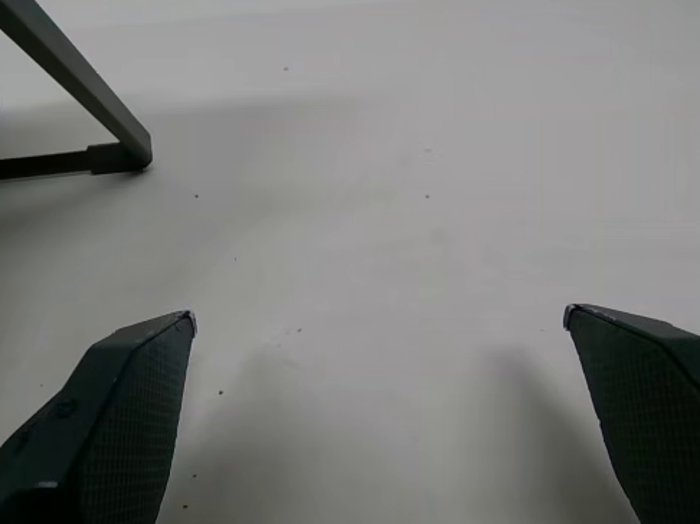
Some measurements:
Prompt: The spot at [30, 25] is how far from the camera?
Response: Approximately 13.7 cm.

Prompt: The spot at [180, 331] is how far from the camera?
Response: Approximately 9.8 cm.

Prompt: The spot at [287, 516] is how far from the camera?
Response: Approximately 10.1 cm.

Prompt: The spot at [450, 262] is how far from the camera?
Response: Approximately 15.7 cm.

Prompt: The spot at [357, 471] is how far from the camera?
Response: Approximately 10.9 cm.

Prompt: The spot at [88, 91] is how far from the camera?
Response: Approximately 16.4 cm.

